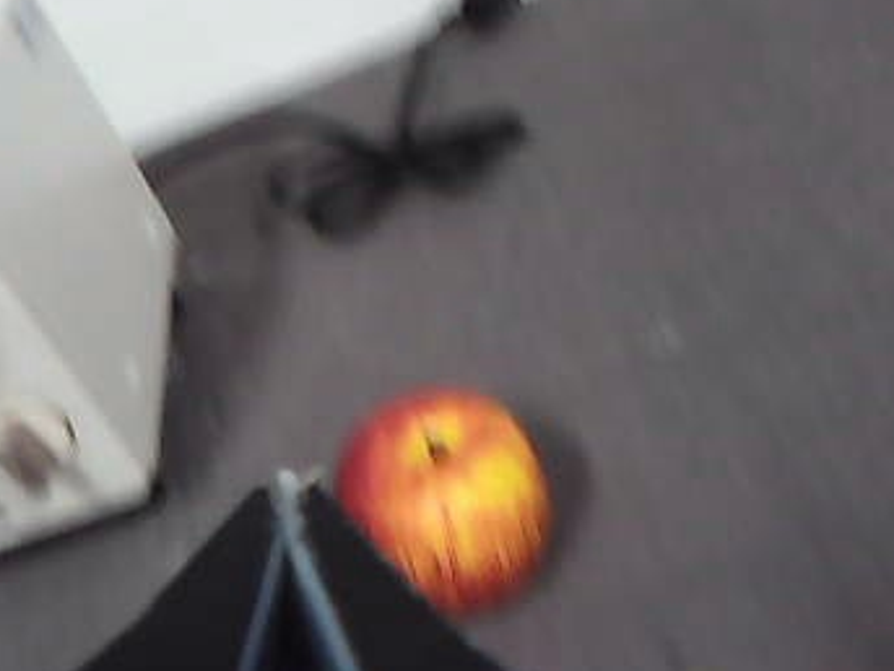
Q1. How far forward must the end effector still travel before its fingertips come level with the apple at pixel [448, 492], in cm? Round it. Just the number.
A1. 22

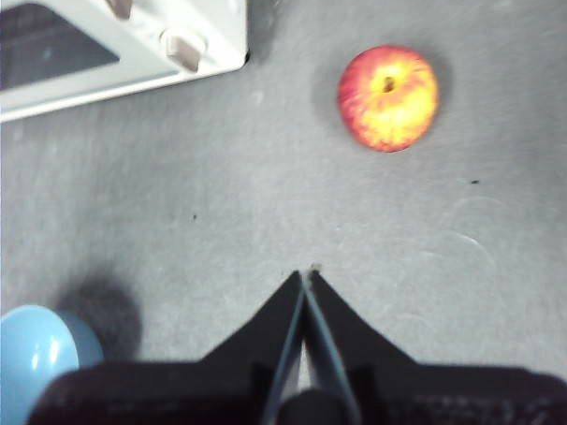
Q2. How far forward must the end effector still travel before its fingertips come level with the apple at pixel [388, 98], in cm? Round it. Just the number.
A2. 19

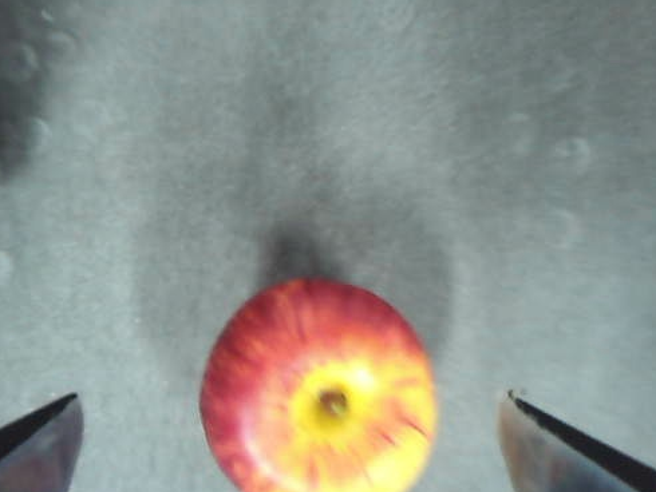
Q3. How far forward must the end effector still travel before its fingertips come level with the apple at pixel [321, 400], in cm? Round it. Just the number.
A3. 4

